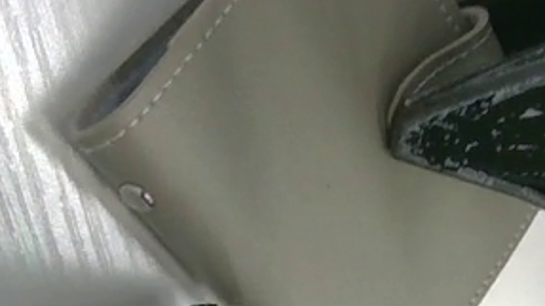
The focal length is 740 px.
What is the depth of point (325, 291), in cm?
15.7
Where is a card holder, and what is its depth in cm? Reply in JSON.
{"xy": [236, 132], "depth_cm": 13.7}
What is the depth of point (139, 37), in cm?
13.8
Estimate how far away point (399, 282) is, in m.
0.168
